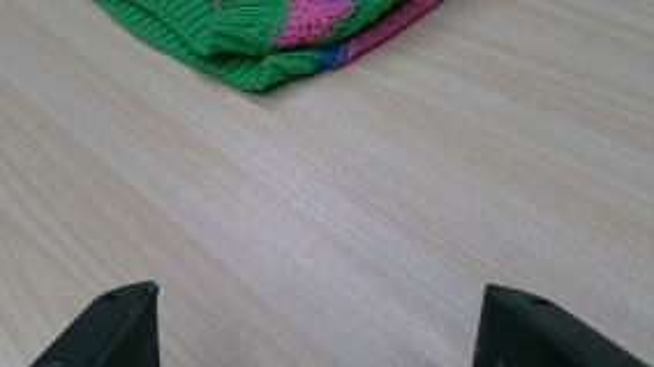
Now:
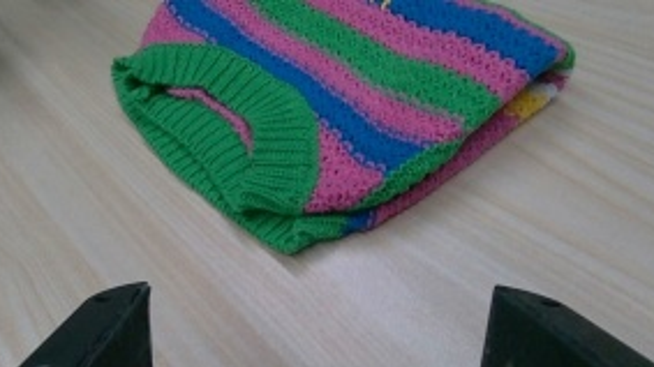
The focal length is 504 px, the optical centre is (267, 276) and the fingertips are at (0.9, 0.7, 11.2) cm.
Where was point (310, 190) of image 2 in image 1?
[280, 23]
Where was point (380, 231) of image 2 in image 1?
[351, 67]
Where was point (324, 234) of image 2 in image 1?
[296, 67]
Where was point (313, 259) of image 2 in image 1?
[285, 96]
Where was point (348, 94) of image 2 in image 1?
out of view
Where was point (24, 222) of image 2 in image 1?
out of view
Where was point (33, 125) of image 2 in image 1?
out of view
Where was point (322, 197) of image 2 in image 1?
[292, 28]
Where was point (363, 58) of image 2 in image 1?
out of view
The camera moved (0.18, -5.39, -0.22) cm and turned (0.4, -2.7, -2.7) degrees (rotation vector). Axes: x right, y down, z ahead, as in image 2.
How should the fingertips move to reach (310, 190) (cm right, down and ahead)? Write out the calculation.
Match in image 1: (280, 23)
Lens distortion: small
Corrected for the turn = (280, 23) rotated by (-0.4, 2.7, 2.7) degrees = (316, 28)
Parallax in y = 28 - 190 = -162 px
Pixels from centre = 28 - 276 = -248 px
Depth = (focal length * move down - pixels from centre * move ahead) / parallax = (504 * (-5.39) - (-248) * (-0.22)) / (-162) = (-2716.56 - 54.56) / (-162) = -2771.12 / (-162) = 17.1 cm
Right of the camera = (x - centre x) * depth / focal length = (310 - 267) * 17.1 / 504 = 1.5 cm
Down from the camera = (y - centre y) * depth / focal length = (190 - 276) * 17.1 / 504 = -2.9 cm
From the fingertips = (right, down, depth) - fingertips = (1.5, -2.9, 17.1) - (0.9, 0.7, 11.2) = (0.6, -3.6, 5.9) cm
Would the fingertips close on that exact spot? no
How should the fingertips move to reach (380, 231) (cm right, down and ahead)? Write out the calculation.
Match in image 1: (351, 67)
Lens distortion: small
Corrected for the turn = (351, 67) rotated by (-0.4, 2.7, 2.7) degrees = (385, 74)
Parallax in y = 74 - 231 = -157 px
Pixels from centre = 74 - 276 = -202 px
Depth = (focal length * move down - pixels from centre * move ahead) / parallax = (504 * (-5.39) - (-202) * (-0.22)) / (-157) = (-2716.56 - 44.44) / (-157) = -2761 / (-157) = 17.6 cm
Right of the camera = (x - centre x) * depth / focal length = (380 - 267) * 17.6 / 504 = 3.9 cm
Down from the camera = (y - centre y) * depth / focal length = (231 - 276) * 17.6 / 504 = -1.6 cm
From the fingertips = (right, down, depth) - fingertips = (3.9, -1.6, 17.6) - (0.9, 0.7, 11.2) = (3.0, -2.3, 6.4) cm
Would the fingertips close on that exact spot? no
